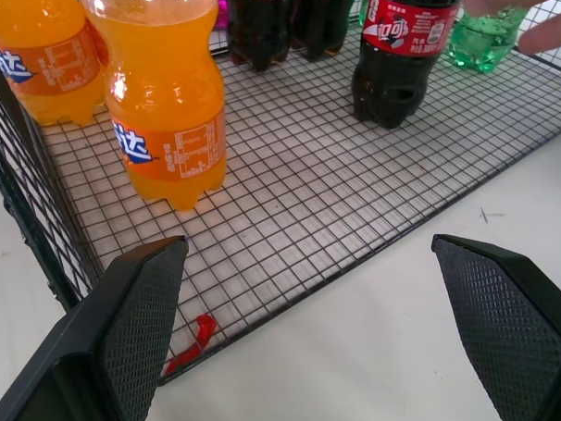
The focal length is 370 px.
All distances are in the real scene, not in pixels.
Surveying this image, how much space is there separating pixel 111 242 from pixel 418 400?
188 mm

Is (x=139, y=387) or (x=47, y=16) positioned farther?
(x=47, y=16)

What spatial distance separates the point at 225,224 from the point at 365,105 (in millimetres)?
153

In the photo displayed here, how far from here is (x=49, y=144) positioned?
260mm

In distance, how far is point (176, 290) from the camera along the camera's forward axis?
96 mm

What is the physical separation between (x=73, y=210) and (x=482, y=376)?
0.773 ft

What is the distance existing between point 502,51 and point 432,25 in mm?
179

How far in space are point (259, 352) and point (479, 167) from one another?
0.22m

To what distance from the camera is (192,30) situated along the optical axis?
16.2 cm

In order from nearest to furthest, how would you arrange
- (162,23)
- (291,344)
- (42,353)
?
(42,353) < (162,23) < (291,344)

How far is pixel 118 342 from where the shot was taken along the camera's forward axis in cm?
6.4

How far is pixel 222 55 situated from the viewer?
1.185 ft

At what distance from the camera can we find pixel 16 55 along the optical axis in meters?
0.22

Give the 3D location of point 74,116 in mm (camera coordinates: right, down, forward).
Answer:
(-153, -70, 268)

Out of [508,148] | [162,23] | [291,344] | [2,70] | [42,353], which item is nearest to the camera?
[42,353]

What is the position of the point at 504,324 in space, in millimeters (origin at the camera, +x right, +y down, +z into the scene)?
(45, 23, 74)

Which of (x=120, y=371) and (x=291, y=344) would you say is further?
(x=291, y=344)

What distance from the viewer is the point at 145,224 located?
230 mm

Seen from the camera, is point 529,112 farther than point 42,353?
Yes

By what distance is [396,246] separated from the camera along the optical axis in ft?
0.76

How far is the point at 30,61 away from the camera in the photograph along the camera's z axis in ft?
0.74

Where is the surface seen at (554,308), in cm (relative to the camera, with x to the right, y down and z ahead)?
(4.9, 1.7, 6.5)

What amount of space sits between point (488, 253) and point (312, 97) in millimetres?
276
